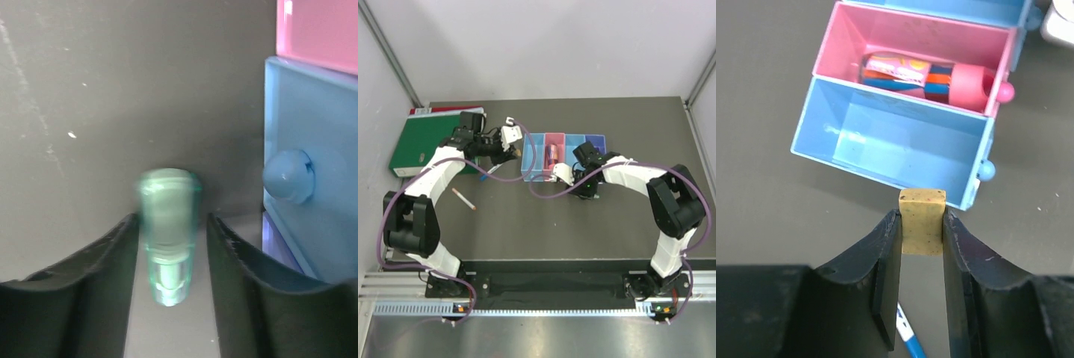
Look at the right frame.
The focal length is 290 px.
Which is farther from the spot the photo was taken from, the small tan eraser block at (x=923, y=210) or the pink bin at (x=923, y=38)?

the pink bin

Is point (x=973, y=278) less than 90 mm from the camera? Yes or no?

yes

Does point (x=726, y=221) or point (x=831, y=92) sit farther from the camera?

point (x=726, y=221)

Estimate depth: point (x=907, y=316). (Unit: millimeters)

296 mm

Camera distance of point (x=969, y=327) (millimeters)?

59 mm

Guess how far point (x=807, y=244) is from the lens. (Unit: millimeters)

339 mm

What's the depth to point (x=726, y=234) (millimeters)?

374 mm

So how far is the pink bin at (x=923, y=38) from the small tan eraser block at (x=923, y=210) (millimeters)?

210 mm

